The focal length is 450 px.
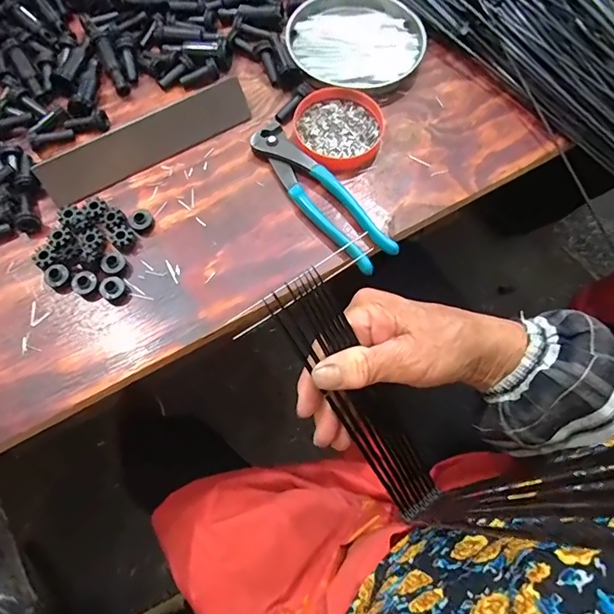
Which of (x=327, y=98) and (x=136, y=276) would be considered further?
(x=327, y=98)

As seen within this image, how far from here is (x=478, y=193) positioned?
40.4 cm

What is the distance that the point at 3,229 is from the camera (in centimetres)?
37.1

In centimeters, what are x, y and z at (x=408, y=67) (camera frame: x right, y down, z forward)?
(9.9, -23.3, 44.0)

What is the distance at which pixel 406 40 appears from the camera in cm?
45.5

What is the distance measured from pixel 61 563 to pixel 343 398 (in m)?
1.050

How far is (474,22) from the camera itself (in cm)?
43.6

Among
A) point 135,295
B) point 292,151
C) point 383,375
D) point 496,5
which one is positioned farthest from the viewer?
point 496,5

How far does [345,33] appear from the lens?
0.464m

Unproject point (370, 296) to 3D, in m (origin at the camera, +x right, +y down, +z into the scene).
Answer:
(0.040, -0.006, 0.285)

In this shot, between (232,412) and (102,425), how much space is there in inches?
24.99

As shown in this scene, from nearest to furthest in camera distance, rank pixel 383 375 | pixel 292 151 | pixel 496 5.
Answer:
pixel 383 375
pixel 292 151
pixel 496 5

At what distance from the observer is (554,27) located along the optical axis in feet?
1.409

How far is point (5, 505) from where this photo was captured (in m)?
1.008

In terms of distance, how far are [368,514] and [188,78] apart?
1.546 ft

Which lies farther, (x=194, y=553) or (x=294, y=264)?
(x=194, y=553)

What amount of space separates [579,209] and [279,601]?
1270 millimetres

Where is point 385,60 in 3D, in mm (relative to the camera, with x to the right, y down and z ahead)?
(78, -244, 448)

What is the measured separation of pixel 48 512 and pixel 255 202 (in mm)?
1079

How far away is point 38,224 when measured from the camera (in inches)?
14.75

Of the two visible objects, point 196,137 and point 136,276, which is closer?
point 136,276

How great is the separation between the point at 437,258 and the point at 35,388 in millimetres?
1073

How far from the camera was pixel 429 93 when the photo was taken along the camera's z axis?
44.3 cm
